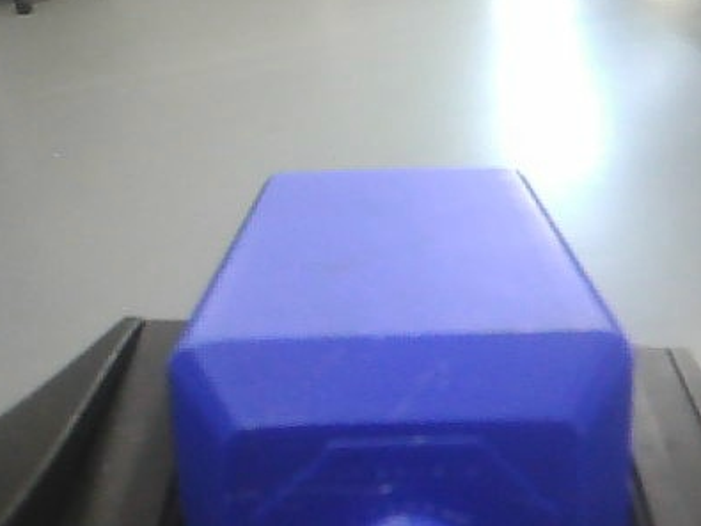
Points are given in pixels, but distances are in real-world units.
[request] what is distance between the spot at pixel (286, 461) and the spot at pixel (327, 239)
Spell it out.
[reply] four centimetres
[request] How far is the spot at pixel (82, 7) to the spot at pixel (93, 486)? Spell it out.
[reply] three hundred sixty-five centimetres
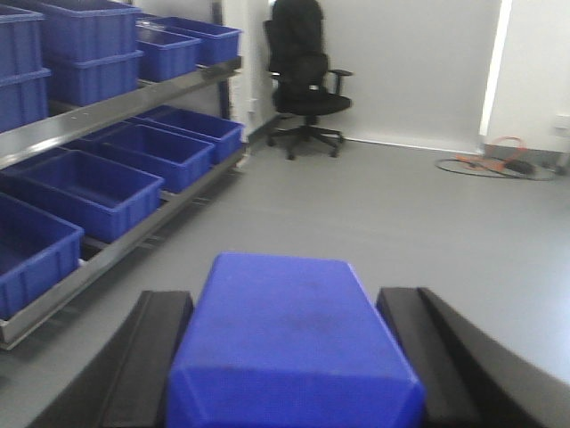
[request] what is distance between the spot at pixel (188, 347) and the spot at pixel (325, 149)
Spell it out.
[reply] three hundred thirty-nine centimetres
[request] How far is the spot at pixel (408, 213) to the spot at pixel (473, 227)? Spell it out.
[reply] thirty-three centimetres
